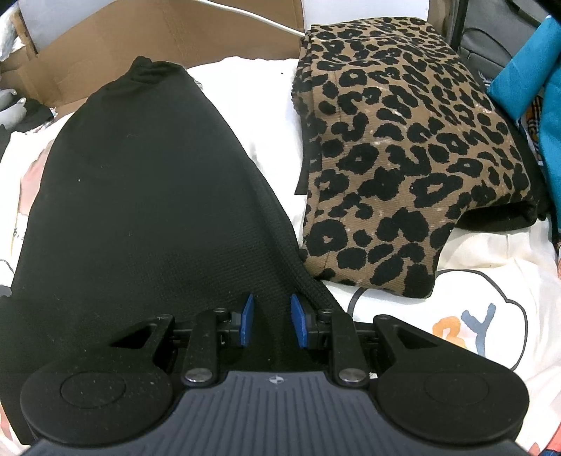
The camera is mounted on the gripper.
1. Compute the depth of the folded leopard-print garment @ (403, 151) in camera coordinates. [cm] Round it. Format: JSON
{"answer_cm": 15}
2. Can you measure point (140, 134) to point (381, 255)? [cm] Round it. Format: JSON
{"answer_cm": 28}
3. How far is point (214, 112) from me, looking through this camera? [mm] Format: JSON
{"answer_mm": 258}
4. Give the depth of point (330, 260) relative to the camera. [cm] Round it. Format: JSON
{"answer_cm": 16}
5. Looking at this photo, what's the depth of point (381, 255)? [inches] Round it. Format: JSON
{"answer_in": 6}
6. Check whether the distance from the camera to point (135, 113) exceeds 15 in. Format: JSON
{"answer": false}
